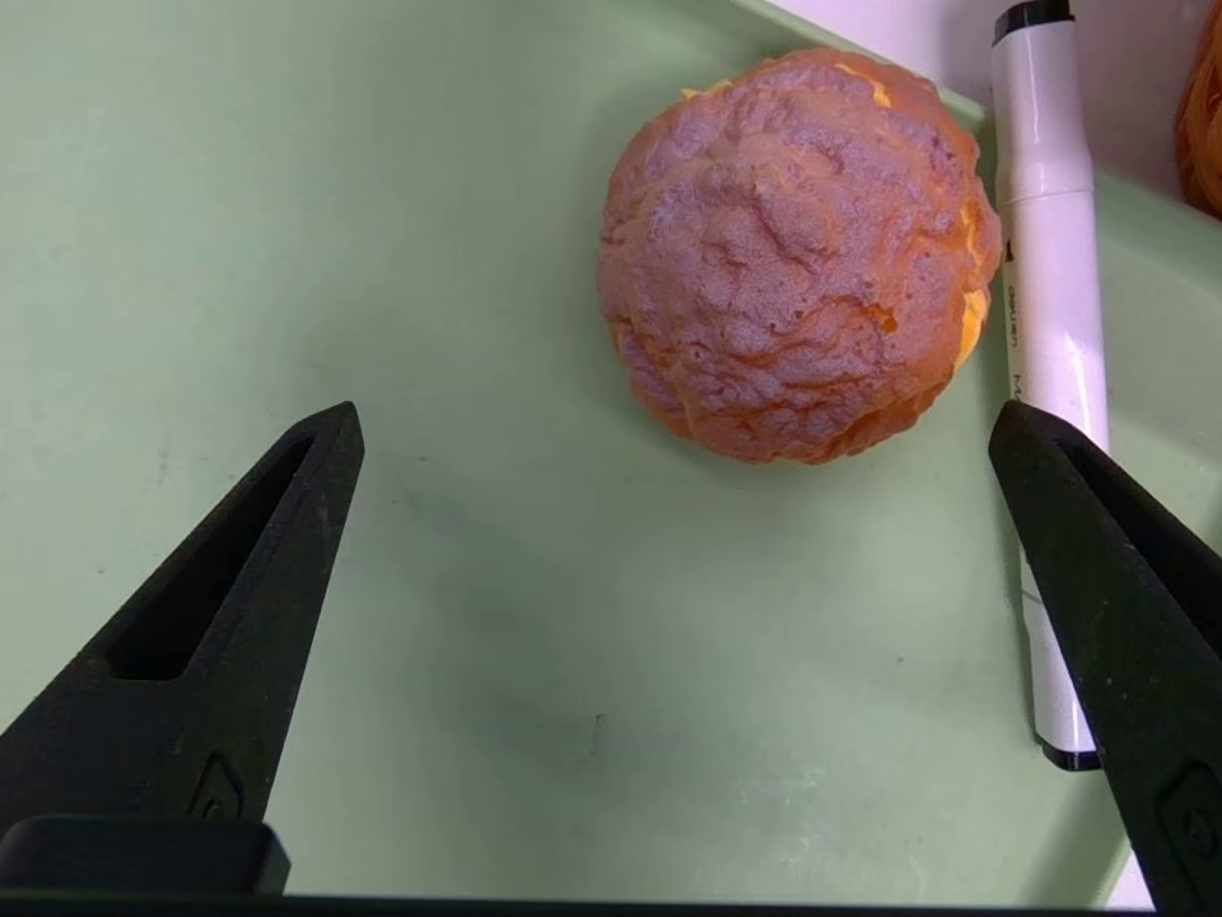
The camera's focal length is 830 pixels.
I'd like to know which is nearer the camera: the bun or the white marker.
The bun.
